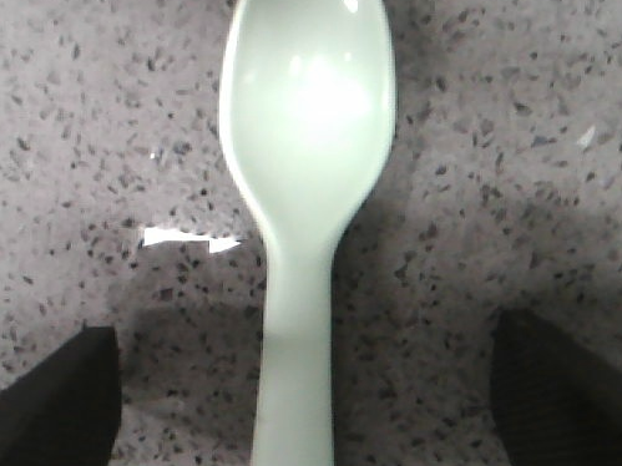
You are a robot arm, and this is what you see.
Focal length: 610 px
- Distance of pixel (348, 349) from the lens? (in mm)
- 129 millimeters.
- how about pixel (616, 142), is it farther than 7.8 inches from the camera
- No
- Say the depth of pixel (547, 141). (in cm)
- 12.2 centimeters, roughly.
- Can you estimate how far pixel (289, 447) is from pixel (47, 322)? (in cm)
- 5.7 centimeters
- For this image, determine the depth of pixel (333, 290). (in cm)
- It's roughly 12.8 centimeters from the lens.
